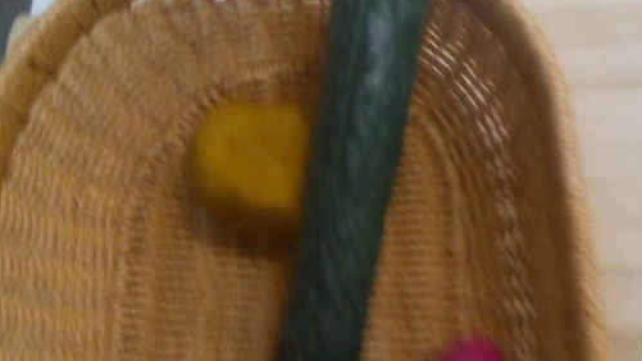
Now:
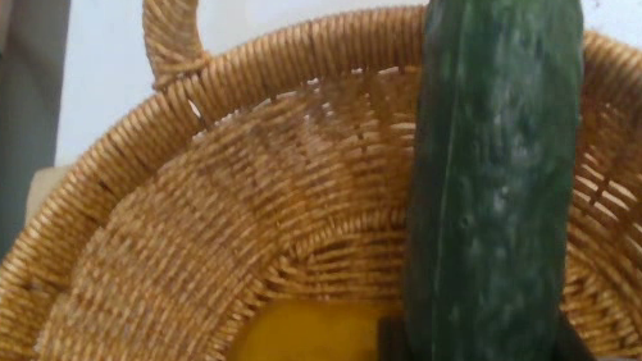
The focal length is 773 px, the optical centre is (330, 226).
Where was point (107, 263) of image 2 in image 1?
[85, 66]
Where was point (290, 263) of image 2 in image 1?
[218, 93]
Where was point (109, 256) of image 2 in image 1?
[87, 61]
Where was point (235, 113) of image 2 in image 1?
out of view
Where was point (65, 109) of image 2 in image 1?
out of view
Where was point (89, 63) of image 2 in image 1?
out of view
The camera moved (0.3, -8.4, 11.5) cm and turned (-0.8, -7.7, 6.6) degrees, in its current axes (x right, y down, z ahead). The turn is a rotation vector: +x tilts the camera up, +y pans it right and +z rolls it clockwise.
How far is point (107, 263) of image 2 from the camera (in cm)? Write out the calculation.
In image 1: (85, 66)
Lens distortion: small
Without the rotation = (85, 66) rotated by (0.8, 7.7, -6.6) degrees = (178, 83)
Shift in y = 83 - 263 = -180 px
Pixels from centre = 83 - 226 = -143 px
Depth = (focal length * move down - pixels from centre * move ahead) / shift = (773 * (-8.4) - (-143) * 11.5) / (-180) = (-6493.2 - (-1644.5)) / (-180) = -4848.7 / (-180) = 26.9 cm
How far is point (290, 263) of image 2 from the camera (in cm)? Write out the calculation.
In image 1: (218, 93)
Lens distortion: small
Without the rotation = (218, 93) rotated by (0.8, 7.7, -6.6) degrees = (307, 91)
Shift in y = 91 - 263 = -172 px
Pixels from centre = 91 - 226 = -135 px
Depth = (focal length * move down - pixels from centre * move ahead) / shift = (773 * (-8.4) - (-135) * 11.5) / (-172) = (-6493.2 - (-1552.5)) / (-172) = -4940.7 / (-172) = 28.7 cm
